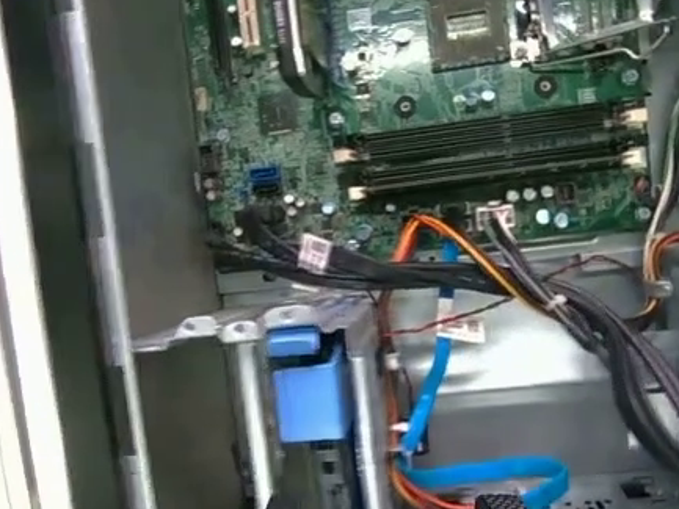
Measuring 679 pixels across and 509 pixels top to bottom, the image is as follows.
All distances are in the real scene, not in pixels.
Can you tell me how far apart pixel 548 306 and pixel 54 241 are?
0.669ft

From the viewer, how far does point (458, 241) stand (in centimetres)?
29.6

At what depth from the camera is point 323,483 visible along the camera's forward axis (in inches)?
8.59

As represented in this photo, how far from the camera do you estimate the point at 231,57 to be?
0.36 m

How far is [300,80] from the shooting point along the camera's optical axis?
29.1cm

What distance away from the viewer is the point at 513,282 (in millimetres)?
285

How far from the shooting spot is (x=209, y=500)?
0.31 m

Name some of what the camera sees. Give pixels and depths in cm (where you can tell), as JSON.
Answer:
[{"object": "bracket", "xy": [308, 386], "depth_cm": 21.4}, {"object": "blue data cable", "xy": [439, 353]}]

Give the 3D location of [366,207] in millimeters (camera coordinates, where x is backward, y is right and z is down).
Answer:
(-347, 15, -26)

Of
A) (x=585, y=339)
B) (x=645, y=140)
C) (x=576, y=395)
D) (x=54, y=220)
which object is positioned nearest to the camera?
(x=54, y=220)

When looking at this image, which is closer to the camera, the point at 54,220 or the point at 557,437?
the point at 54,220

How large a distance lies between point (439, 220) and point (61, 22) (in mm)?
182

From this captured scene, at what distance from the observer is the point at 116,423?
21.2 cm

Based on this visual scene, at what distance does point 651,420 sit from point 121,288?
0.659 ft

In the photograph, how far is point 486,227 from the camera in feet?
1.02

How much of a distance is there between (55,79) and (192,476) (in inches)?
7.39

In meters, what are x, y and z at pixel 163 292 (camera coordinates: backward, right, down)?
(-0.280, -0.079, 0.017)

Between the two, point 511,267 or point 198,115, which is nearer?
point 511,267
